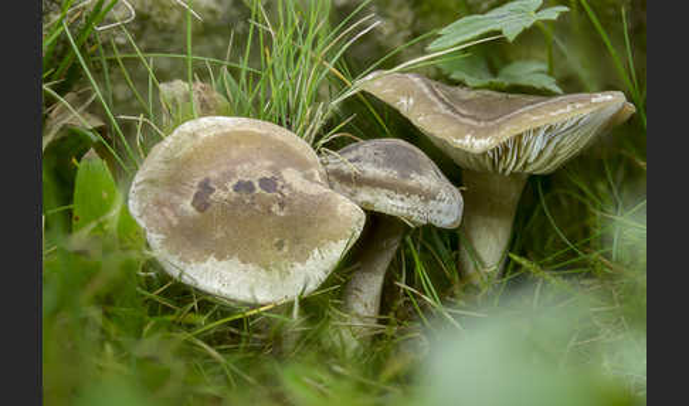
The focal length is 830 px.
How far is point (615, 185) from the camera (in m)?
0.294
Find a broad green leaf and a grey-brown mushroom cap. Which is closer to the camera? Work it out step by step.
Broad green leaf: at (503, 77), depth: about 27.9 cm
Grey-brown mushroom cap: at (501, 122), depth: about 23.7 cm
Comparison: 23.7 < 27.9
Answer: grey-brown mushroom cap
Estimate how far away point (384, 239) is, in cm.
26.0
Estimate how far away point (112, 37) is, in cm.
26.7
